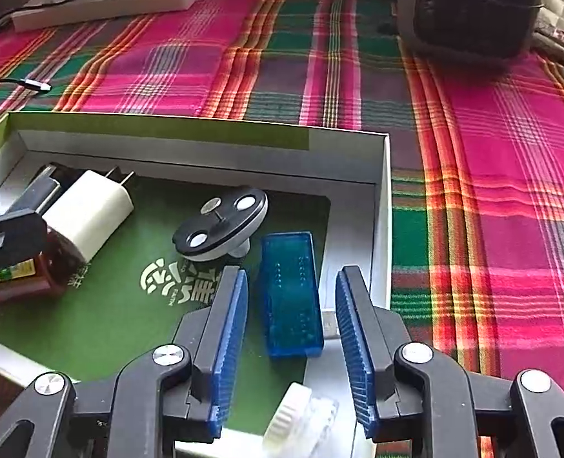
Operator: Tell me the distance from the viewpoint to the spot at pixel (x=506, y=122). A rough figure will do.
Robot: 0.24 m.
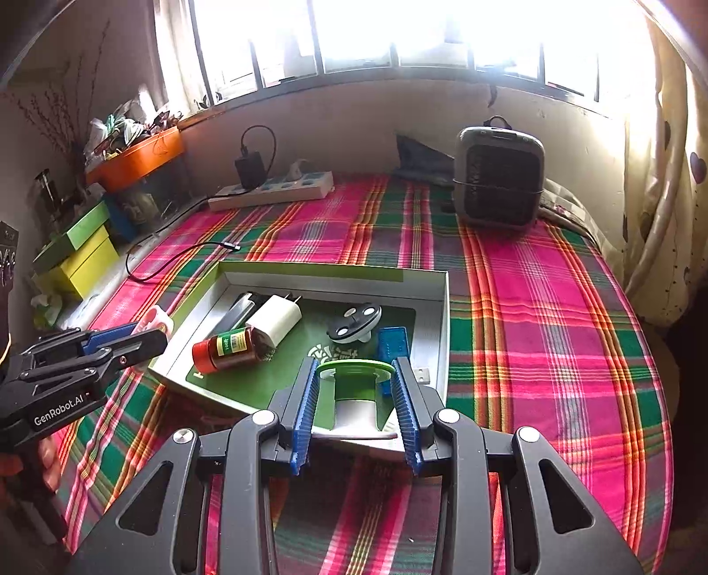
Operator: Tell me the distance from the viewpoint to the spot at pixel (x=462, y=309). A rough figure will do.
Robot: 0.23 m.
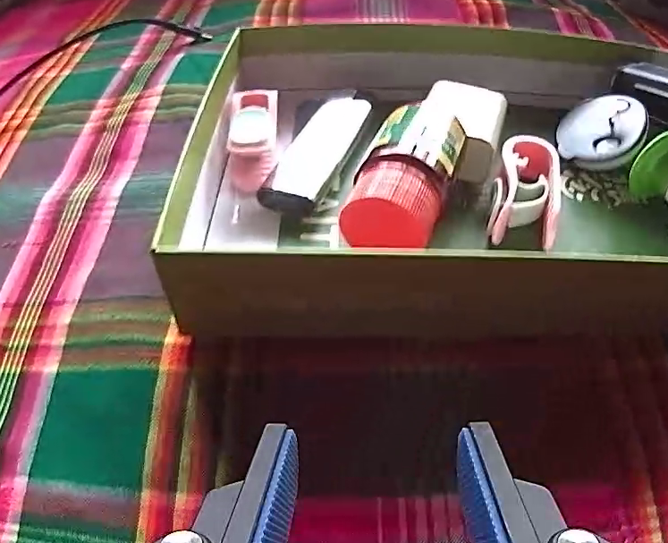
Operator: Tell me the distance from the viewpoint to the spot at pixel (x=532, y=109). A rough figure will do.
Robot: 0.24 m.
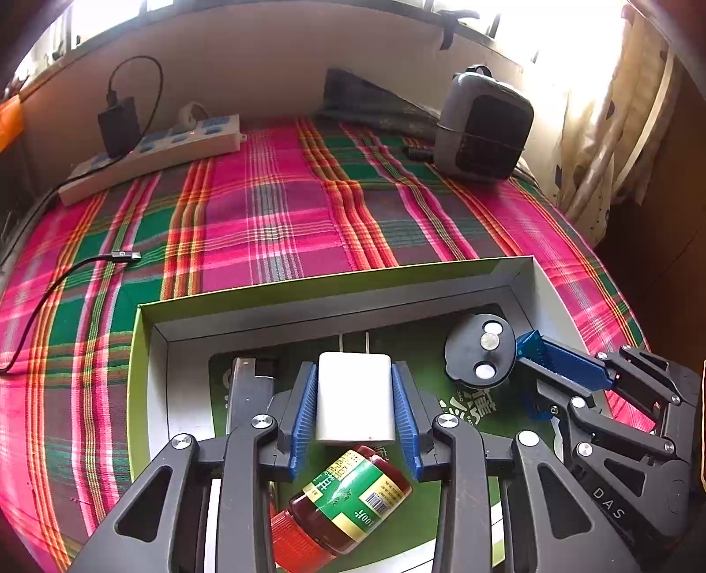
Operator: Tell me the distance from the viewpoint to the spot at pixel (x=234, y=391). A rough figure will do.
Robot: 0.11 m.
